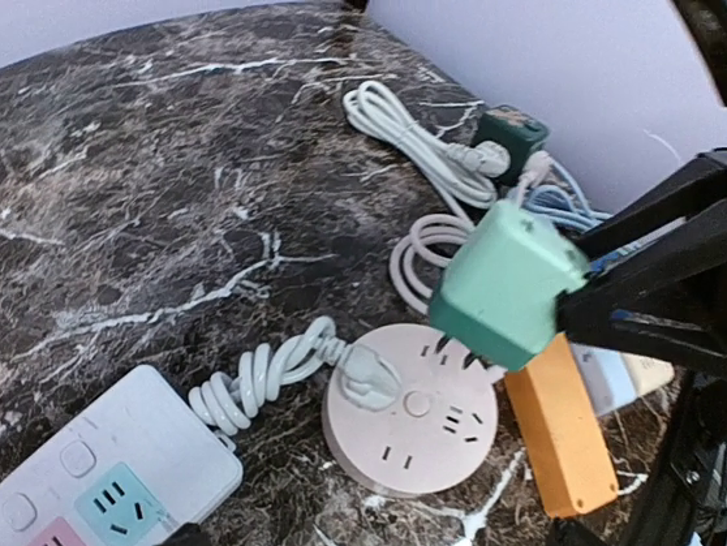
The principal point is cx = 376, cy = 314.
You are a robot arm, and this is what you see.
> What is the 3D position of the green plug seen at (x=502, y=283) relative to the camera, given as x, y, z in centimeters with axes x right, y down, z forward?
[3.7, -0.9, 13.0]
